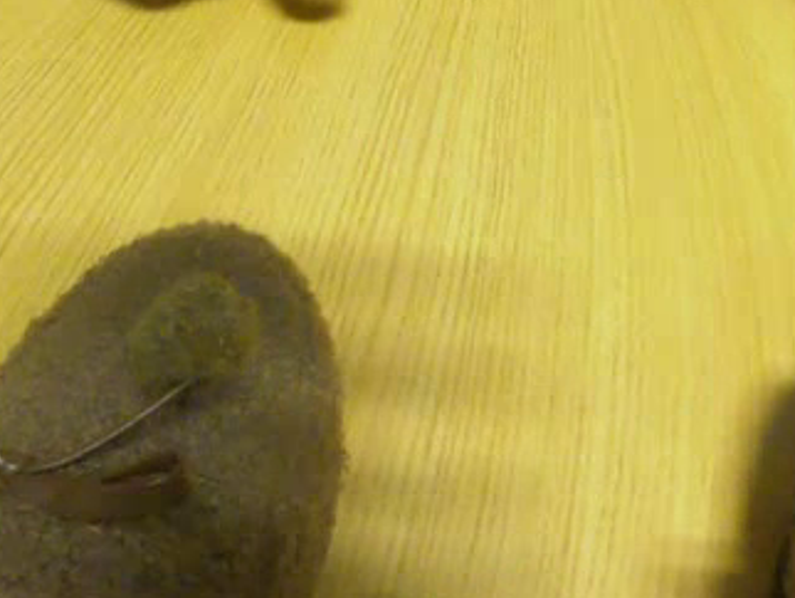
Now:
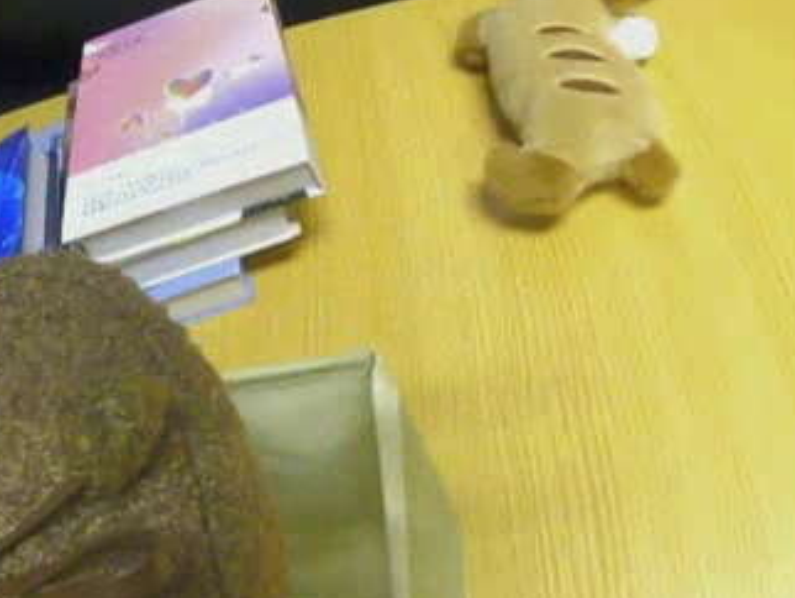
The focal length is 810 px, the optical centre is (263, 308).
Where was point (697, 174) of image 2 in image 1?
[398, 12]
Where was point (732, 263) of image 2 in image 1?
[355, 98]
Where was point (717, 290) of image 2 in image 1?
[304, 120]
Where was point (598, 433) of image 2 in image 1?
out of view
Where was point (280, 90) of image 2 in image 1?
out of view
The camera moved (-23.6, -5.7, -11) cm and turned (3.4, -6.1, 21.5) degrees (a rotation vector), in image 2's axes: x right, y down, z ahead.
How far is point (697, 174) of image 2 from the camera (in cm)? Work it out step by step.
Match in image 1: (398, 12)
Lens distortion: too large to triangulate
Depth by eye: about 45.7 cm
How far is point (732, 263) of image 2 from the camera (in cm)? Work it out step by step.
Match in image 1: (355, 98)
Lens distortion: too large to triangulate
Depth by eye: about 41.1 cm
